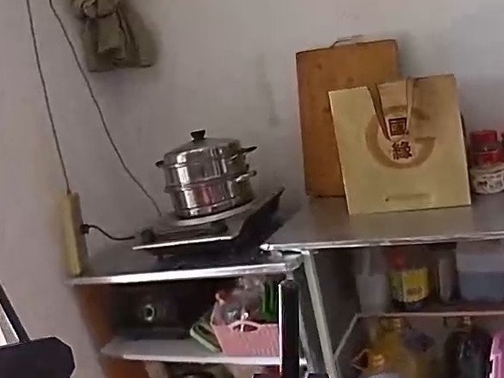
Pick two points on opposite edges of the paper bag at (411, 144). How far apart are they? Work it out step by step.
True span ≈ 30.6 cm
Endpoints: (340, 155), (463, 137)
Apparent span = √((463 − 340)² + (155 − 137)²) = 124 px
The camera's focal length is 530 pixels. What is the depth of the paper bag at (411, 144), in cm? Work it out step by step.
Distance = focal length × true span / apparent span = 530 × 30.6 / 124 = 130.8 cm
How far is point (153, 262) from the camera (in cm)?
141.0
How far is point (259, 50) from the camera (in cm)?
154.6
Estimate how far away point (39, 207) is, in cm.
138.3
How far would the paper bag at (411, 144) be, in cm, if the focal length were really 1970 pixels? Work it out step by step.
Distance = focal length × true span / apparent span = 1970 × 30.6 / 124 = 486.1 cm
